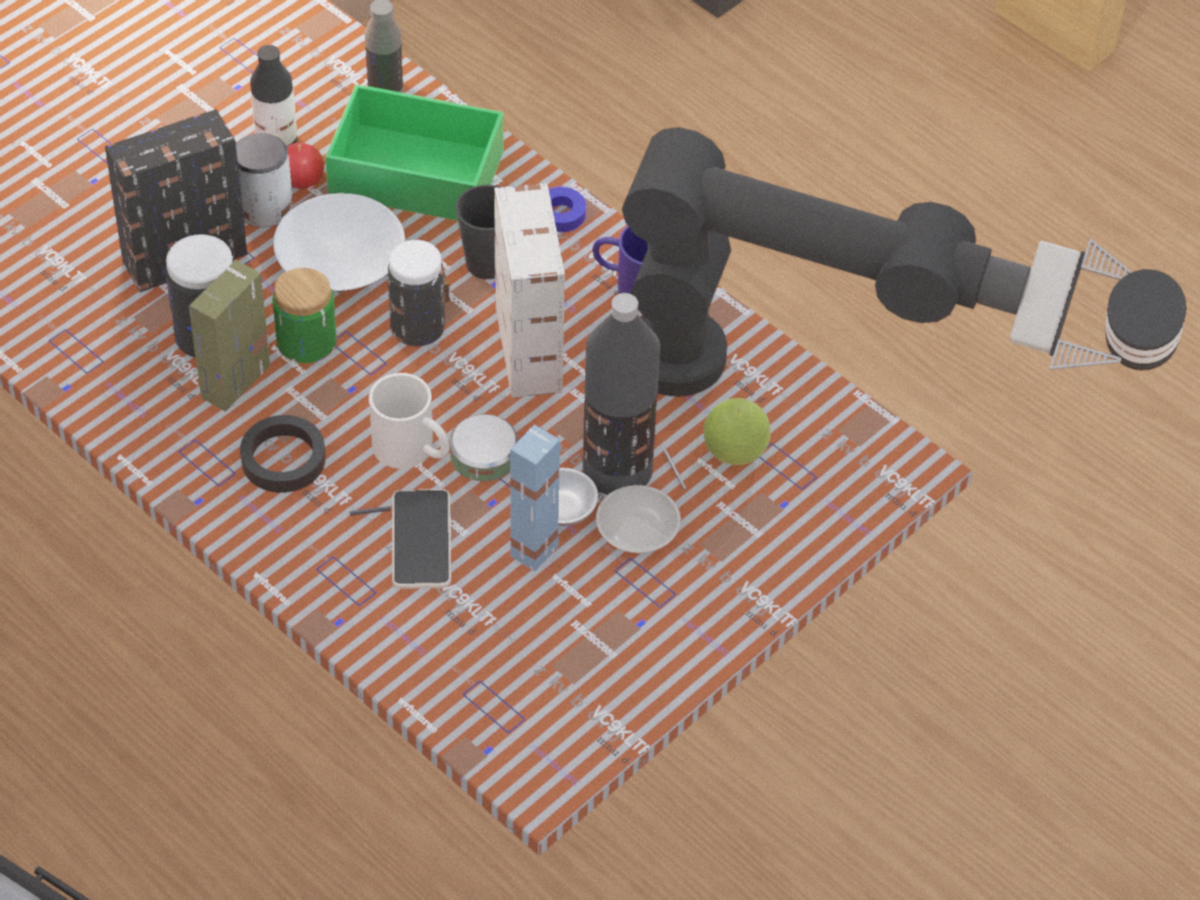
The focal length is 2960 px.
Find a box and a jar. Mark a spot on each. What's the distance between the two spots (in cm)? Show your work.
Box: at (529, 290), depth ≈ 359.2 cm
Jar: at (304, 315), depth ≈ 370.4 cm
Difference in the image plane ≈ 28.5 cm
Depth difference = 370.4 - 359.2 = 11.2 cm
Straight-line distance = √(difference in the image plane² + depth difference²) = √(28.5² + 11.2²) = 30.6 cm
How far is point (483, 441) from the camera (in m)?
3.658
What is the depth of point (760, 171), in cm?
522.5
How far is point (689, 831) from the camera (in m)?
4.381
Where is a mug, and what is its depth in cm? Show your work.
Pixel: (403, 422)
Edges: (388, 375), (416, 465)
Apparent span = √((416 - 388)² + (465 - 375)²) = 94 px
Physical span ≈ 11.6 cm
Distance = focal length · physical span / apparent span = 2960 · 11.6 / 94 = 365.3 cm
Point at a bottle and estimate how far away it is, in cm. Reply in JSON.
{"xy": [273, 96], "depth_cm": 391.5}
